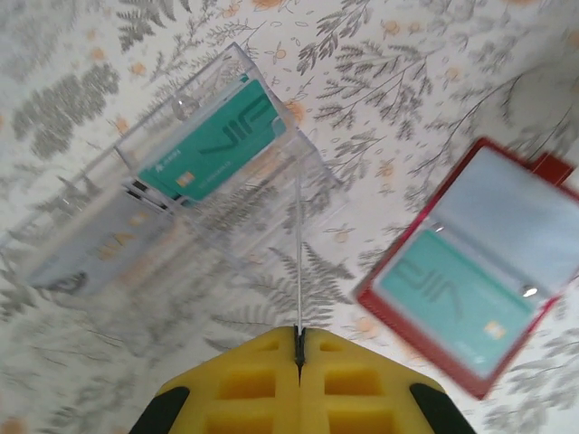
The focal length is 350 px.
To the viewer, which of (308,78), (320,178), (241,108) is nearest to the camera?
(241,108)

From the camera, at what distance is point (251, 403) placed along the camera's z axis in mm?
59

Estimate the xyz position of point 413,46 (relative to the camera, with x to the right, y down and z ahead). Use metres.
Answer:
(0.103, -0.145, 0.296)

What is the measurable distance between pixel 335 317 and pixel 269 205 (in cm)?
10.3

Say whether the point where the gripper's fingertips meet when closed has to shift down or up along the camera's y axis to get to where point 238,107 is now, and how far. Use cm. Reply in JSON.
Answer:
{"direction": "up", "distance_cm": 10.1}

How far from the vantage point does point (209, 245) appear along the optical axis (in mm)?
296

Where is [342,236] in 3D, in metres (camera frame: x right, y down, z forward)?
(0.039, 0.015, 0.275)

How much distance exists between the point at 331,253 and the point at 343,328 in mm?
56

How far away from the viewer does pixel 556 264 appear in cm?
23.1

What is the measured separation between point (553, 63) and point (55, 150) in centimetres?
45.2

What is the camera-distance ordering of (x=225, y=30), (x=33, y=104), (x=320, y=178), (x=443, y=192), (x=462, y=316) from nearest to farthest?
(x=462, y=316) → (x=443, y=192) → (x=320, y=178) → (x=225, y=30) → (x=33, y=104)

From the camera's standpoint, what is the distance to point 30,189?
0.350 meters

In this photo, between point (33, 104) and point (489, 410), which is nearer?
point (489, 410)

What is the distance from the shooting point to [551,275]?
9.07 inches

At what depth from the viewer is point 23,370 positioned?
0.308 metres

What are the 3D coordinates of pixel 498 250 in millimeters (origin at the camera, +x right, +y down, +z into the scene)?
(142, 22, 240)

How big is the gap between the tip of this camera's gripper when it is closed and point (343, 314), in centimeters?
17.6

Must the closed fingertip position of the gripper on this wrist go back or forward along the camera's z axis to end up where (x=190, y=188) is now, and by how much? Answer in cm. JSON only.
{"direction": "forward", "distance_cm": 14.4}

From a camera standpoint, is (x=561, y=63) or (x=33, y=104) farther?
(x=33, y=104)

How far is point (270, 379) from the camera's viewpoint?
0.232ft

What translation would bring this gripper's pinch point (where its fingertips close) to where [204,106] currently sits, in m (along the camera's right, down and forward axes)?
(-0.054, -0.100, 0.115)

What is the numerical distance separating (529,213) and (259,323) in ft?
0.689

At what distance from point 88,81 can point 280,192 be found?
0.809 ft

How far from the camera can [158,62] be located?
349mm

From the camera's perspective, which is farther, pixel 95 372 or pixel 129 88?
pixel 129 88

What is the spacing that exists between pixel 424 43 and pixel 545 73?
0.094 metres

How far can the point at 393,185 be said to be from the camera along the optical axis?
27.4cm
